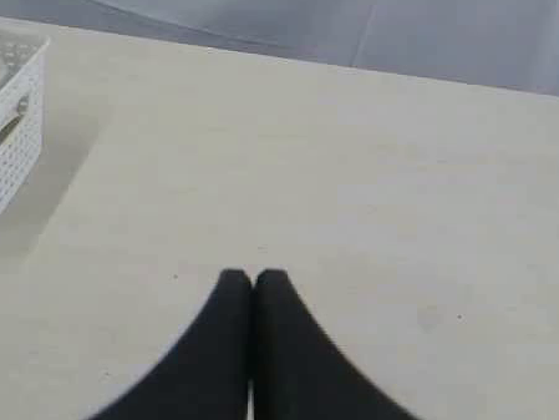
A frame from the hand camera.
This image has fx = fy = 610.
distance from camera to pixel (330, 404)?
Answer: around 2.9 in
Tell me the distance between the camera and pixel (499, 178).
Answer: around 21.5 in
Tell me how far into the scene pixel (557, 367) sits, measured from the camera.
Answer: around 15.2 in
I'm trying to figure out if pixel (143, 347) or pixel (411, 3) is closer to the camera. Which?
Answer: pixel (143, 347)
How far do you reckon pixel (557, 367) is from pixel (514, 385)?
Answer: around 1.4 in
With pixel (514, 385) as zero, what's the depth of pixel (354, 256)?
Answer: around 2.6 in
What's the distance between pixel (330, 404) and pixel (411, 3)?
Answer: around 33.9 in
